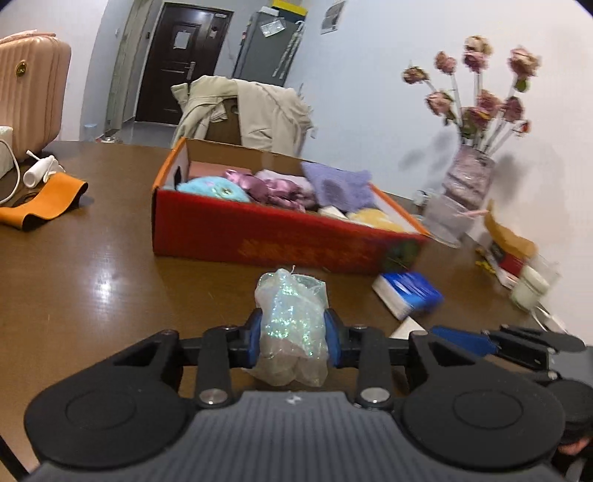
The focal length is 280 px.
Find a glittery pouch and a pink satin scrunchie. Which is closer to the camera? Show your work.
Glittery pouch: at (293, 301), depth ≈ 14.4 cm
Pink satin scrunchie: at (282, 193), depth ≈ 38.0 cm
Compare the depths: 14.4 < 38.0
Closer to the camera: glittery pouch
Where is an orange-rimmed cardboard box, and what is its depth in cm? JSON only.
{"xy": [204, 228], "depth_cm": 24.4}
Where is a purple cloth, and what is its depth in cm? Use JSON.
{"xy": [344, 190], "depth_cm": 44.8}
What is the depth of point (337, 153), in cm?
154.4
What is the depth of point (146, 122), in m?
3.733
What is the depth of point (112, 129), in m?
2.926
